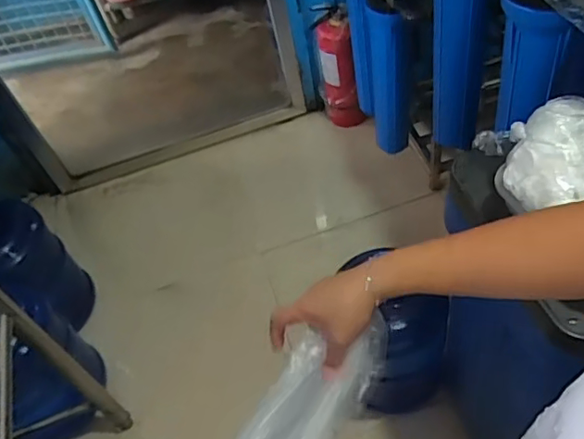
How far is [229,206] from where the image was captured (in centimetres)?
207.4

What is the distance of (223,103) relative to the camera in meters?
2.255

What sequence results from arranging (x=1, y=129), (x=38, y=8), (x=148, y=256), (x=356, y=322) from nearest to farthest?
(x=356, y=322)
(x=1, y=129)
(x=148, y=256)
(x=38, y=8)

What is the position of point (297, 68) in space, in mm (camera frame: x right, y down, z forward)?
(23, -523, 1893)

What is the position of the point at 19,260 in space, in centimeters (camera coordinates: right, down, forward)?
(-63.0, 8.9, 142.2)

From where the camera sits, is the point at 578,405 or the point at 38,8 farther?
the point at 38,8

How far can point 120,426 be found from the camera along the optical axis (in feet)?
4.611

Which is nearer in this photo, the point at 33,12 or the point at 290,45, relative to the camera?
the point at 290,45

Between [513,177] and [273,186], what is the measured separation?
58.64 inches

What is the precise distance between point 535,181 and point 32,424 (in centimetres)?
113.7

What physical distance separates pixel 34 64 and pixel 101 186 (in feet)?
2.738

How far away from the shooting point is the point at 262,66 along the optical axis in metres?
2.243

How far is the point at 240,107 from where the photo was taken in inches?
88.04

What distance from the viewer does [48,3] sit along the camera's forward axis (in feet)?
7.432

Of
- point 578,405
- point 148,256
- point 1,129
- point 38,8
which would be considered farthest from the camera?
point 38,8

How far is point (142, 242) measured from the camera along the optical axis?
1.953m

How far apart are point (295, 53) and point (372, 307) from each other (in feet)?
4.870

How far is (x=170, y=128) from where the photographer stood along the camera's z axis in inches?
82.82

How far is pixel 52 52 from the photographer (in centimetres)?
241.4

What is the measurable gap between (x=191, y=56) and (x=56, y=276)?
1.196 meters

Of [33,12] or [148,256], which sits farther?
[33,12]

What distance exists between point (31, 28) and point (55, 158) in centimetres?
78.7

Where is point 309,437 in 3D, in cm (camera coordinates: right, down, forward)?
(1.8, 18.2, 49.1)
